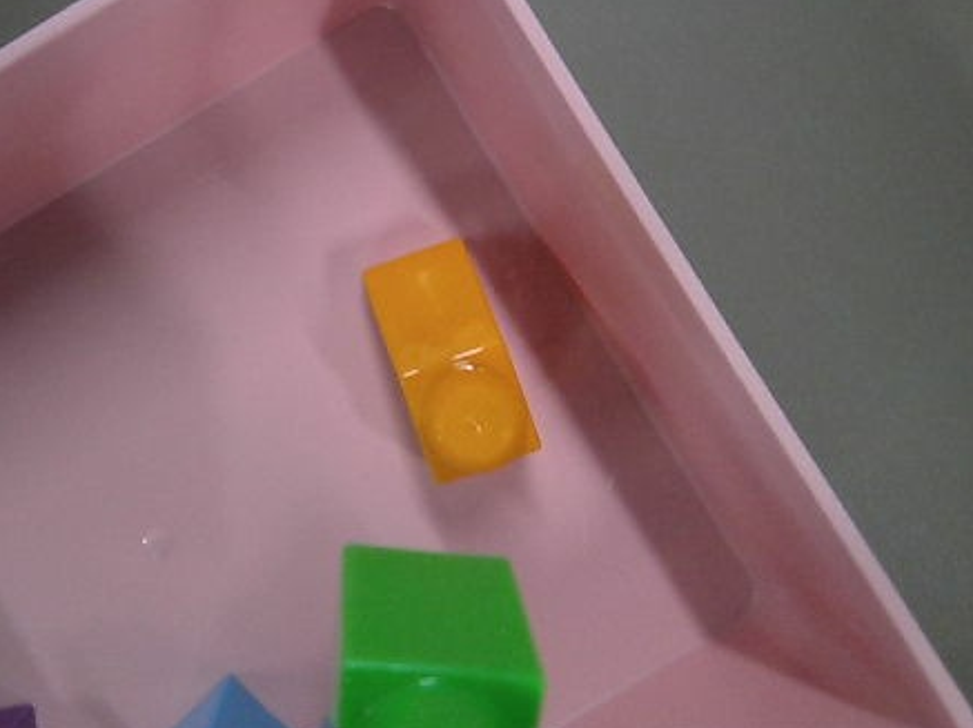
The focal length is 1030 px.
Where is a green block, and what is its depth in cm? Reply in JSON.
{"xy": [444, 680], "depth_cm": 14.8}
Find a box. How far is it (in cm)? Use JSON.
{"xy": [47, 335], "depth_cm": 32.7}
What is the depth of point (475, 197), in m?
0.322
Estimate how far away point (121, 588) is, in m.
0.323
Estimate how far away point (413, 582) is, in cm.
17.3
